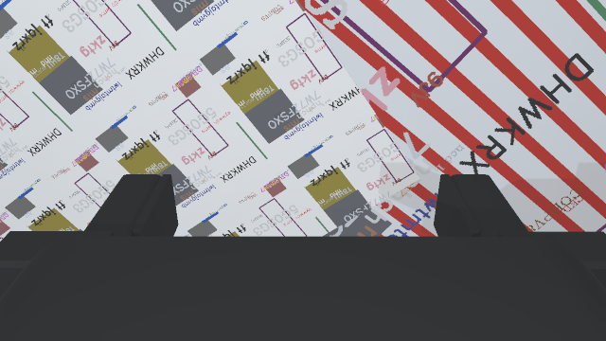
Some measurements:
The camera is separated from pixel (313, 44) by 20.8 cm.
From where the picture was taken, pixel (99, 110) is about 22.0 cm away.
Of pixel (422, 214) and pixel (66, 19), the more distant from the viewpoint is pixel (422, 214).
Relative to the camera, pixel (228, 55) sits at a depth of 21.0 cm.
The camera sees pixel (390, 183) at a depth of 24.0 cm.
